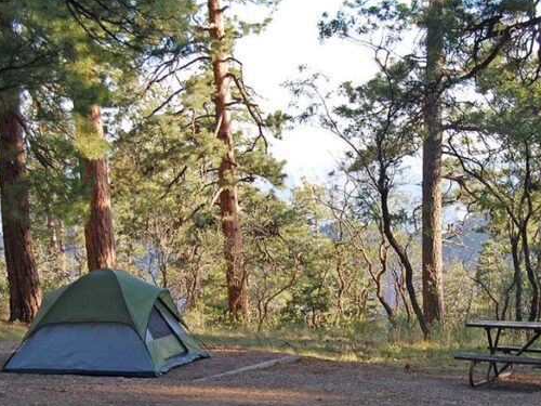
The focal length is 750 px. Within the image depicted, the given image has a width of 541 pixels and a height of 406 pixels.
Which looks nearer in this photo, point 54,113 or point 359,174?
point 54,113

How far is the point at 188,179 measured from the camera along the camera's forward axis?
22830mm

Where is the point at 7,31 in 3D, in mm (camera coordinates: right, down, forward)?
(-3526, -2296, 10309)

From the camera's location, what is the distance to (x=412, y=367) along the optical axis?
9.79 metres

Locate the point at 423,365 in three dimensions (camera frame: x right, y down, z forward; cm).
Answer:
(207, 220, 1000)

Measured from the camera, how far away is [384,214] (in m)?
12.6

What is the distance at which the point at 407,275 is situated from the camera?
499 inches

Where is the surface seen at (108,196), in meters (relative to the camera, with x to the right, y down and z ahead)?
(-3.25, -0.13, 15.35)

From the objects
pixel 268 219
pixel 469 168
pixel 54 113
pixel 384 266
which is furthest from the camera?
pixel 268 219

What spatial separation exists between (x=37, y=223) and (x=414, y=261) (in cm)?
1630

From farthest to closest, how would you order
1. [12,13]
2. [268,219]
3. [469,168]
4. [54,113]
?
[268,219]
[469,168]
[54,113]
[12,13]

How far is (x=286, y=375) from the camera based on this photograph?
896cm

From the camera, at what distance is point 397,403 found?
6.79 m

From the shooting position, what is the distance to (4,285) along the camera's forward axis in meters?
24.0

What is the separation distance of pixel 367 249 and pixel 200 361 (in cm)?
1355

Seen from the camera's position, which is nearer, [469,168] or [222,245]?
[469,168]

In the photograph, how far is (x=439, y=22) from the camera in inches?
447

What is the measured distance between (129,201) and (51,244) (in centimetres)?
878

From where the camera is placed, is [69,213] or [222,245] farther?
[222,245]

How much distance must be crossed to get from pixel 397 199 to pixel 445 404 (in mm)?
9830

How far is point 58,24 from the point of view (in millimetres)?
10043

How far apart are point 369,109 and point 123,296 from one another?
5441 millimetres

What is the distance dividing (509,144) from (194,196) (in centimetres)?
1241
